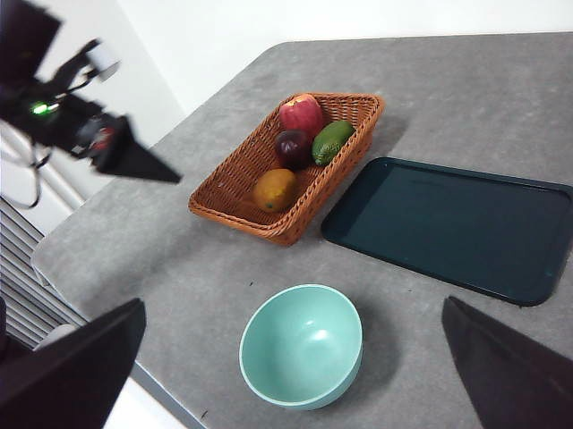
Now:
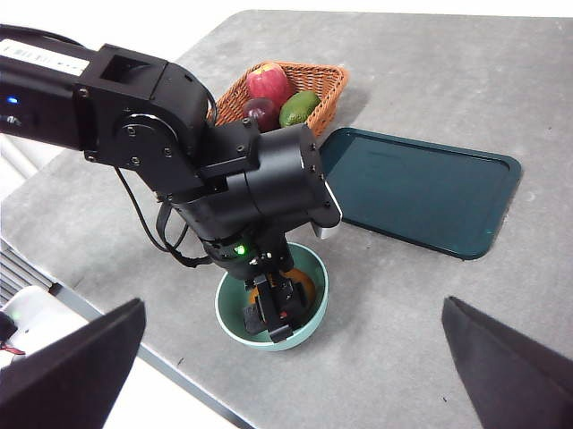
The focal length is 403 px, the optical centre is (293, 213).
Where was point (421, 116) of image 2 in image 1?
[465, 143]
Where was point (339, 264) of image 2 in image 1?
[377, 308]
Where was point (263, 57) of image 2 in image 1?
[298, 88]
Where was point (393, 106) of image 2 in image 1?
[434, 133]
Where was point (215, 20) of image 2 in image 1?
[252, 54]
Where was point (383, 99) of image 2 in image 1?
[423, 126]
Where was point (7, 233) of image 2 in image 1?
[46, 269]
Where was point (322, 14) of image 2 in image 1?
[358, 42]
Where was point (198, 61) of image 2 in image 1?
[234, 95]
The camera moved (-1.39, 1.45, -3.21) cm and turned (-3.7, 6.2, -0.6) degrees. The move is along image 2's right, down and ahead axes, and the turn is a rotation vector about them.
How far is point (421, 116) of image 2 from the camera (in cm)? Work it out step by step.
In image 1: (465, 143)
Lens distortion: small
With the camera's turn undone = (465, 143) rotated by (3.7, -6.2, 0.6) degrees = (418, 121)
Parallax in y = 121 − 116 = 5 px, too small to triangulate
Estimated depth ≈ 61.0 cm
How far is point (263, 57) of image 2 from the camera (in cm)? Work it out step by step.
In image 1: (298, 88)
Lens distortion: small
With the camera's turn undone = (298, 88) rotated by (3.7, -6.2, 0.6) degrees = (255, 58)
Parallax in x = 255 − 263 = -8 px, too small to triangulate
Estimated depth ≈ 85.8 cm
